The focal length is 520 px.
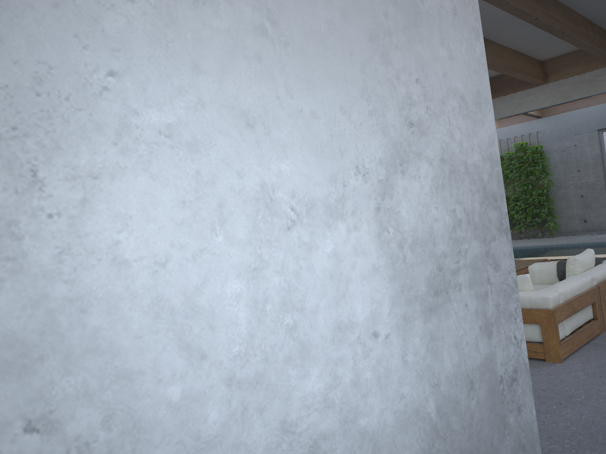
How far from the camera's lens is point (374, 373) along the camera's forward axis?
1295 millimetres

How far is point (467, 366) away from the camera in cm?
157

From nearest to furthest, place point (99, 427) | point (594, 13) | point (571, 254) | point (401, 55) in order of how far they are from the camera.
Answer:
point (99, 427)
point (401, 55)
point (594, 13)
point (571, 254)

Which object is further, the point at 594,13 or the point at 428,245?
the point at 594,13

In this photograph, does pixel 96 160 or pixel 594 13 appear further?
pixel 594 13

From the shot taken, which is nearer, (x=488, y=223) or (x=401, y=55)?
(x=401, y=55)

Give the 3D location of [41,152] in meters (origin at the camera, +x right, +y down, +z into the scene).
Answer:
(-0.41, -0.12, 0.82)

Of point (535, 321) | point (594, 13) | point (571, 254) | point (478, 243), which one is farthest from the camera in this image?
point (571, 254)

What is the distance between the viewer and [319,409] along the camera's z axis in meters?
1.16

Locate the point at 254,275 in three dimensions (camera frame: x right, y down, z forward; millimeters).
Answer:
(-99, 100, 1078)

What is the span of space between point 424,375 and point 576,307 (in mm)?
3503

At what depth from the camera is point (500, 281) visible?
1752 mm

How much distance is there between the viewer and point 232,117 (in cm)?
107

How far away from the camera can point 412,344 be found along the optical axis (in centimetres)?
141

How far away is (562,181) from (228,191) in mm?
13907

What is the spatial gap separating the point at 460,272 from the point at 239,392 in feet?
2.78

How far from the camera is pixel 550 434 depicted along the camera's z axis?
115 inches

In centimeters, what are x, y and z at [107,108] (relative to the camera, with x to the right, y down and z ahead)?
(-34, -20, 90)

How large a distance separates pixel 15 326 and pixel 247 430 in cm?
48

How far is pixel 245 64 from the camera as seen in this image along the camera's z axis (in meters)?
1.11

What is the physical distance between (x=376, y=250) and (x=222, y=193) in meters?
0.47

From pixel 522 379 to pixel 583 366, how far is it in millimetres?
2550

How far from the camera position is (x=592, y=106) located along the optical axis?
41.0ft
